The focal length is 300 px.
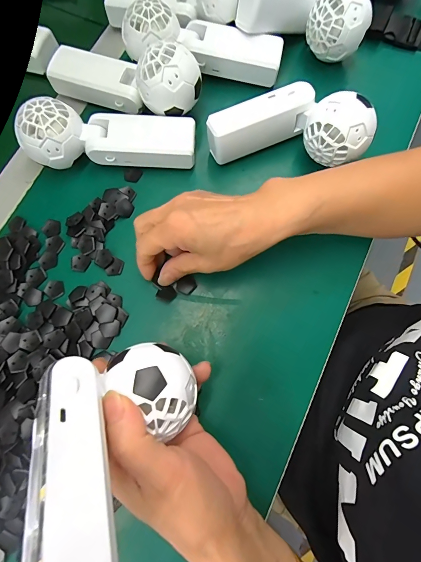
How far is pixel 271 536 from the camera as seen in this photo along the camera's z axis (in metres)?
0.20

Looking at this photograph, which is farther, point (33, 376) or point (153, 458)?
point (33, 376)

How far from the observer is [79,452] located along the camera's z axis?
138 mm

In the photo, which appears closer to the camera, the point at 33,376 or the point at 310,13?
the point at 33,376

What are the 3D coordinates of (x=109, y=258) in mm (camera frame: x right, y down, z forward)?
(-100, -22, 299)

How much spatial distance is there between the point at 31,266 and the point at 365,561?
0.34 metres

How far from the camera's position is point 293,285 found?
11.38 inches

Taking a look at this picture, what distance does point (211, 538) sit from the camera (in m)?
0.16

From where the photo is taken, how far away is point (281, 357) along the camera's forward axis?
0.922 ft

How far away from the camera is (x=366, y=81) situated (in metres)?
0.37

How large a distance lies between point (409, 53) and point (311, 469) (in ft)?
1.57

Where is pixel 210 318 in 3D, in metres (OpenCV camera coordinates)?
(0.000, 0.036, 0.287)

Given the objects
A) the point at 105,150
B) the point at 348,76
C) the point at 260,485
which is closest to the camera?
the point at 260,485

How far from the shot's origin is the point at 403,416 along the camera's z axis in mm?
176

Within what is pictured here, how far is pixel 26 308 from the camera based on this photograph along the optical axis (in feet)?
0.95

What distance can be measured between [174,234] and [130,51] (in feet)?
0.80

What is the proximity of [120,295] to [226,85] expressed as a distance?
0.874 feet

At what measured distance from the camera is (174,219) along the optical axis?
0.769ft

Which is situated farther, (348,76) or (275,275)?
(348,76)

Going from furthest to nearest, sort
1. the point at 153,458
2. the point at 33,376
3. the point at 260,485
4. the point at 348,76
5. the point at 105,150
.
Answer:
the point at 348,76, the point at 105,150, the point at 33,376, the point at 260,485, the point at 153,458

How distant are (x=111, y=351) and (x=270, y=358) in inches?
5.84

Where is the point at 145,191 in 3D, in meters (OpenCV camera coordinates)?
(-0.069, -0.094, 0.321)

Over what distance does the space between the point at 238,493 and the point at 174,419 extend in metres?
0.07
